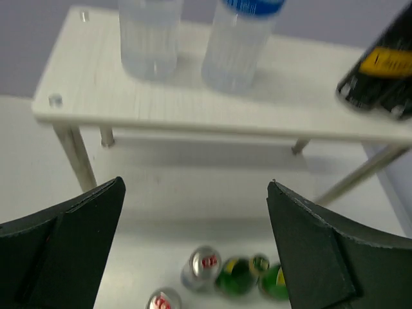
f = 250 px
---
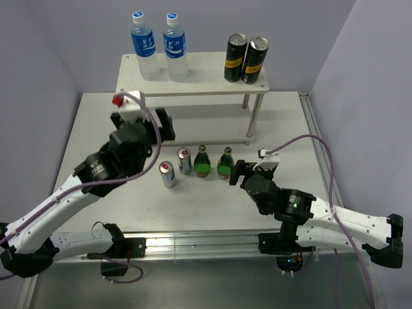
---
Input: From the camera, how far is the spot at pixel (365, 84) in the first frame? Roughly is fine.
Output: 30 cm
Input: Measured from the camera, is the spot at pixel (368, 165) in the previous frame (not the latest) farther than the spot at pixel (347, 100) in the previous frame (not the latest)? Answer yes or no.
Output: yes
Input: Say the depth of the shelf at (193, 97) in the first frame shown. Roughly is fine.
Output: 29 cm
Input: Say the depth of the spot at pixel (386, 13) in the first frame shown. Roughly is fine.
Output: 53 cm
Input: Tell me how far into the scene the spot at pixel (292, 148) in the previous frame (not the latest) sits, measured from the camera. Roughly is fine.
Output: 65 cm
